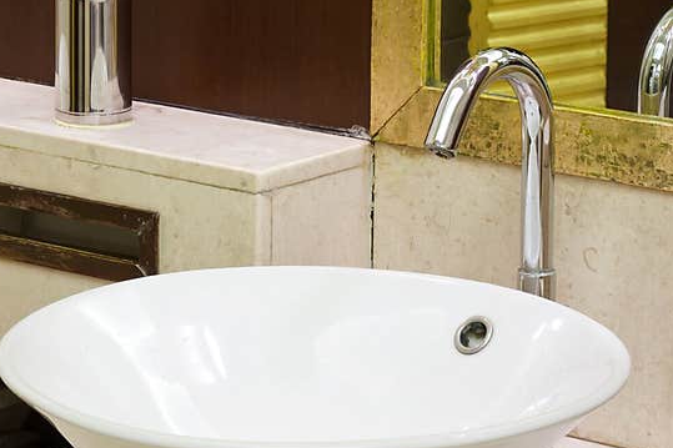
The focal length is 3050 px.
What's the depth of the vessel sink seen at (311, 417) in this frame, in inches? I'd say 84.0 in.
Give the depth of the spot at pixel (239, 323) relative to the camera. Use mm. I'd estimate 2157 mm.
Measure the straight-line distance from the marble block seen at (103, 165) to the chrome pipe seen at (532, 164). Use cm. That's roughly 34.7 cm.
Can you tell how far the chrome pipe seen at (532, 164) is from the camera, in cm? The depth is 218.1 cm.
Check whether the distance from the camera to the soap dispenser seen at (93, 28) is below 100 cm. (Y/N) N
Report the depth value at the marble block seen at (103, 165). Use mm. That's 2323 mm.
